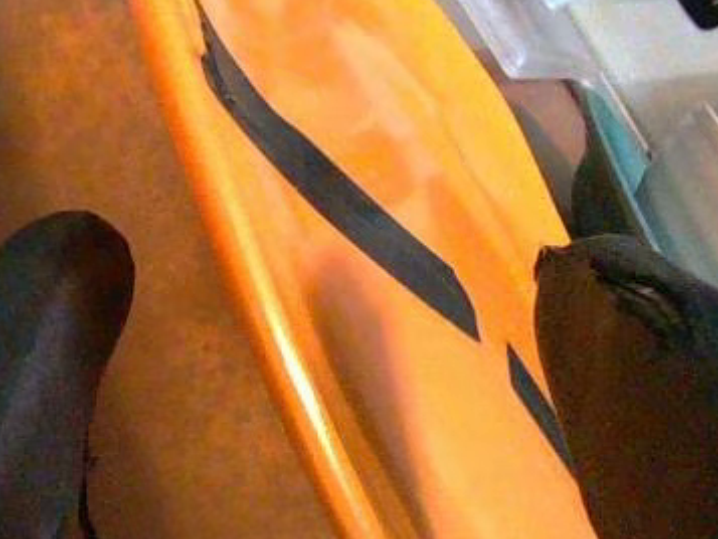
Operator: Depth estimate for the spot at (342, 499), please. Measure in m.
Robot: about 0.074 meters
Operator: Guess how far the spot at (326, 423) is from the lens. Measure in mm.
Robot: about 74 millimeters
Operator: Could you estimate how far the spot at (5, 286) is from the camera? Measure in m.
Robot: about 0.073 meters
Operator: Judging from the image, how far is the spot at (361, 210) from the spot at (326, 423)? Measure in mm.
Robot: about 68 millimeters
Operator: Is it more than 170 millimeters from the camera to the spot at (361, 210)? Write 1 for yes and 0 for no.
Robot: 0
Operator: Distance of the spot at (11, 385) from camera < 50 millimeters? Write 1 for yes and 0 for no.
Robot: 0
